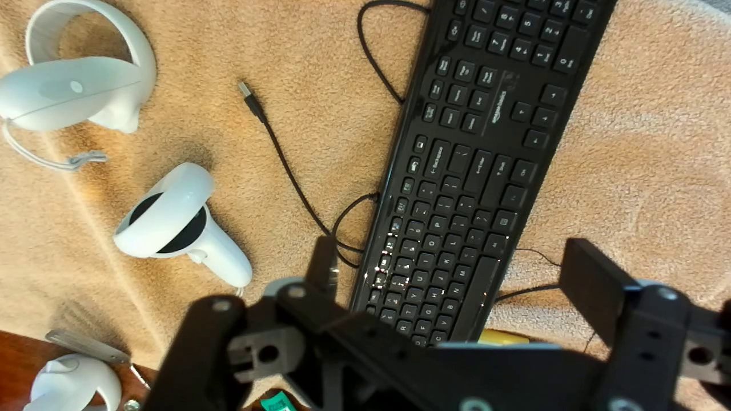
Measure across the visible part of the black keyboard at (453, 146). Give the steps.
True size ≈ 13.6 cm
Edge pixels: (399, 125), (541, 182)
Size in pixels = √((541 - 399)² + (182 - 125)²) = 153 px
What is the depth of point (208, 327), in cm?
9.9
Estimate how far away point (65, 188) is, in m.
0.405
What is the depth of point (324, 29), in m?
0.341
